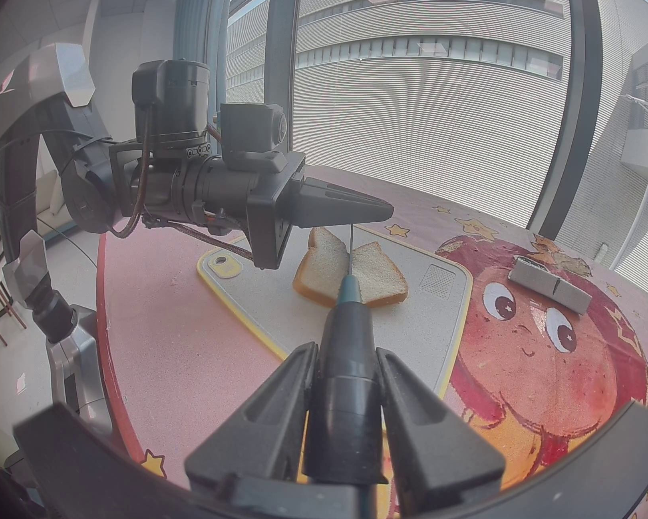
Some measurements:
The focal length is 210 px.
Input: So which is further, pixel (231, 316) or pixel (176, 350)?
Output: Pixel (231, 316), it's more distant.
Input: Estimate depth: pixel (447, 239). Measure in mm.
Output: Maybe 279 mm.
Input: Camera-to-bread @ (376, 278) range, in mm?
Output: Estimated at 184 mm.
